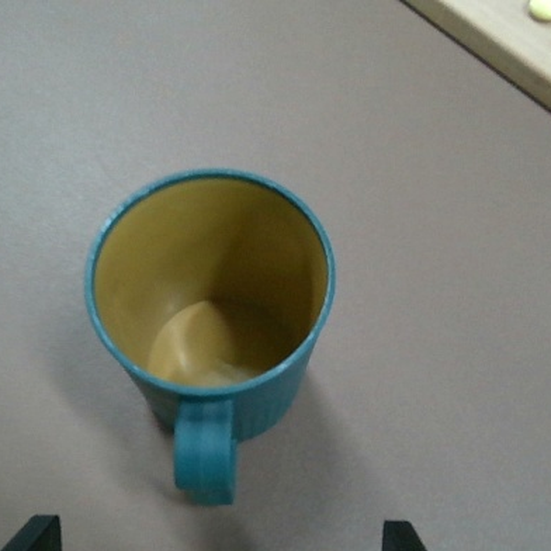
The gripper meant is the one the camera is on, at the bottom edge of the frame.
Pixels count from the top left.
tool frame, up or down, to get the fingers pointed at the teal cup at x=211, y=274 Up.
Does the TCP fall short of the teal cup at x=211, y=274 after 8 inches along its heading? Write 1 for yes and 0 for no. 0
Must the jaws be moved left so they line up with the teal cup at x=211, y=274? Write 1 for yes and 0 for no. 1
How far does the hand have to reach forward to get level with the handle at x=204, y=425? 0.7 centimetres.
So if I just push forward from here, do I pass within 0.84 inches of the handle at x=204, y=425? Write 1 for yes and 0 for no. 0
